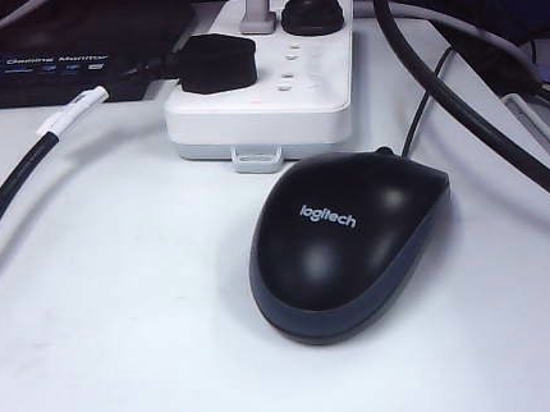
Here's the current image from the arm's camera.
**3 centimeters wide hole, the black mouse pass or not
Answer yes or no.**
no

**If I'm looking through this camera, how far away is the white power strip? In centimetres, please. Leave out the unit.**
27.4

